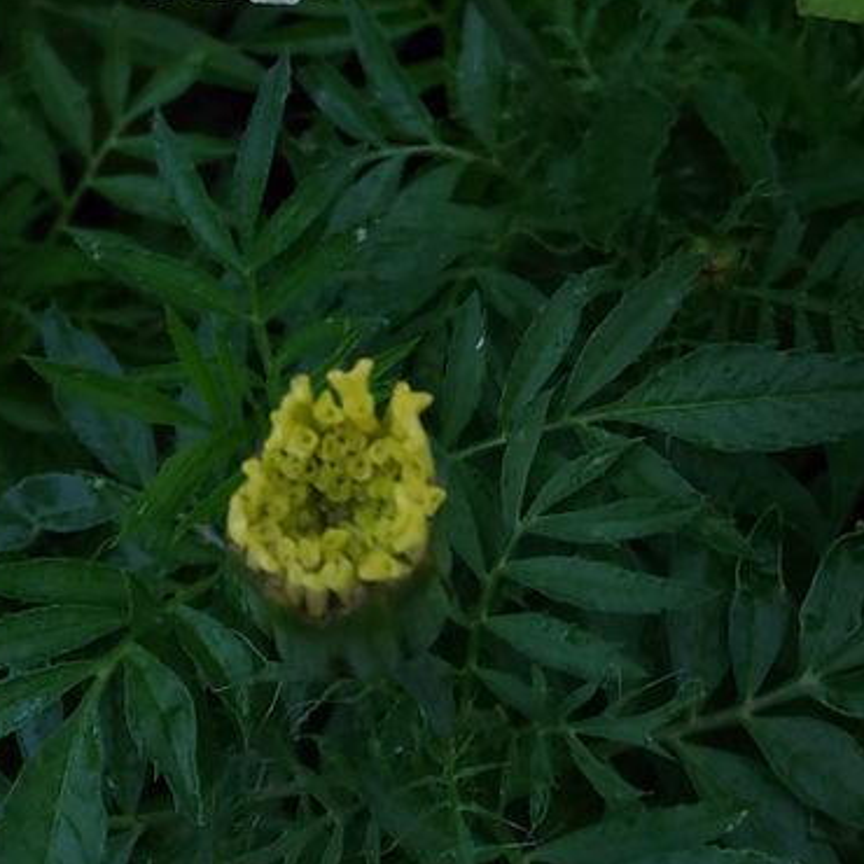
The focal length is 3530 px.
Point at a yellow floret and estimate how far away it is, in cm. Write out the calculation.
Position in the image: (337, 493)
Edges: (290, 608), (372, 367)
Size in pixels = √((372 − 290)² + (608 − 367)²) = 255 px
Physical size ≈ 2.5 cm
Depth = focal length × physical size ÷ size in pixels = 3530 × 2.5 ÷ 255 = 34.6 cm
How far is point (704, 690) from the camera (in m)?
0.41
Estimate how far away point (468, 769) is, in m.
0.40
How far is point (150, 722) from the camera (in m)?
0.39
